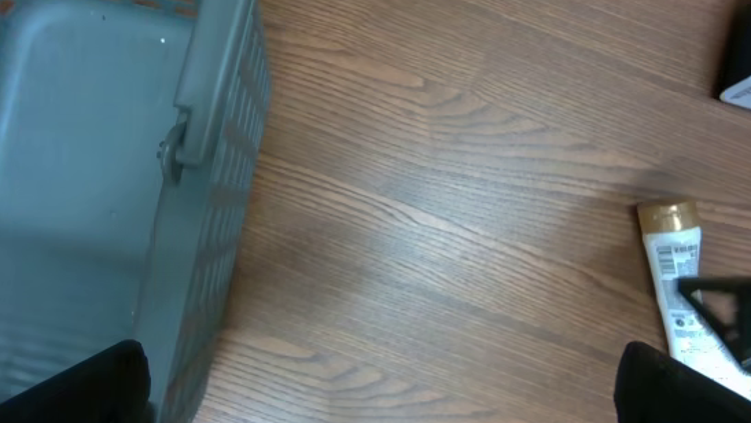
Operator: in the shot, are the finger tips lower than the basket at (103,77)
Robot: Yes.
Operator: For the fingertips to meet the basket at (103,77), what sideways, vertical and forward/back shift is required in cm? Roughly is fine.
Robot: Left 25 cm / up 0 cm / forward 34 cm.
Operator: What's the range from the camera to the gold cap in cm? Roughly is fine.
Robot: 42 cm.
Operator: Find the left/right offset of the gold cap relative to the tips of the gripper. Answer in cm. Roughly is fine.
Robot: Right 28 cm.
